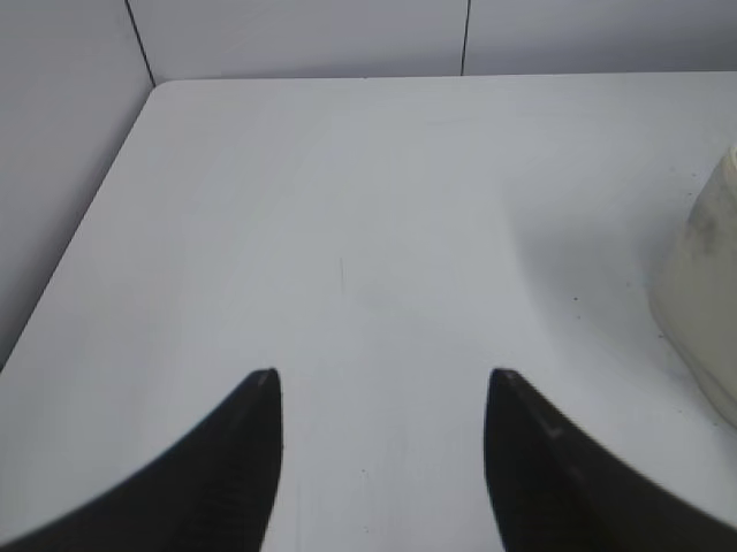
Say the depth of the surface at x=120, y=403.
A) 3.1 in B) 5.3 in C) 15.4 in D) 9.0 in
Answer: C
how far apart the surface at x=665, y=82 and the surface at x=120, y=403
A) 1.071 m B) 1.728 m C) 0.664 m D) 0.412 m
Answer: C
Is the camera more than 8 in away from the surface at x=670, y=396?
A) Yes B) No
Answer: A
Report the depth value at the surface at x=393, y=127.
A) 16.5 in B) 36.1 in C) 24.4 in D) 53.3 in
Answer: C
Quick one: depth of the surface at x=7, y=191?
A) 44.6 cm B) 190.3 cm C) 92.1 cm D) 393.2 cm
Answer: A
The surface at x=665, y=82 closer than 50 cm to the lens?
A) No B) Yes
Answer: A
